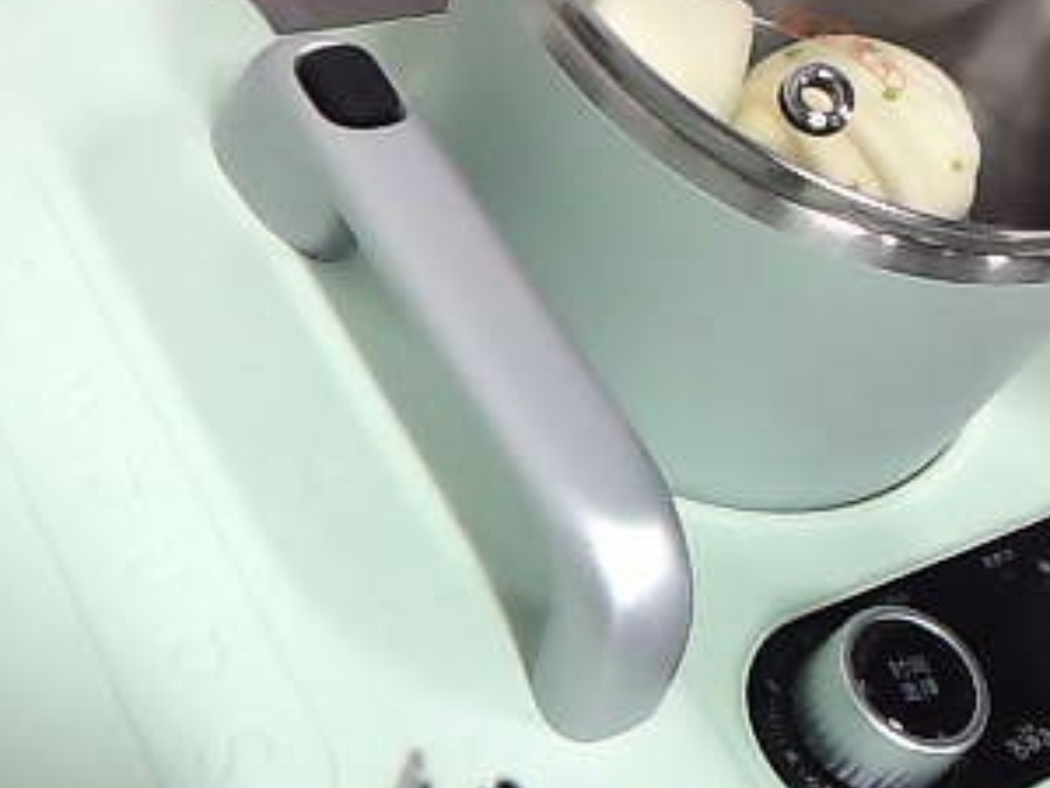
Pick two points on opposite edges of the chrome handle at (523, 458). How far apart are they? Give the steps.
Physical size: about 13.7 cm
Endpoints: (278, 40), (660, 692)
Apparent size = sqrt((660 - 278)^2 + (692 - 40)^2) = 756 px
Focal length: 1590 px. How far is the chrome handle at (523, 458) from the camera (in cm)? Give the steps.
Depth = focal length * physical size / apparent size = 1590 * 13.7 / 756 = 28.8 cm
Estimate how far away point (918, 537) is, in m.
0.36
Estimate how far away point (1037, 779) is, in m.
0.33
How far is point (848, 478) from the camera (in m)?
0.35
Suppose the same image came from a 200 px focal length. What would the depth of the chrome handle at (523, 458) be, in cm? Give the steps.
Depth = focal length * physical size / apparent size = 200 * 13.7 / 756 = 3.6 cm
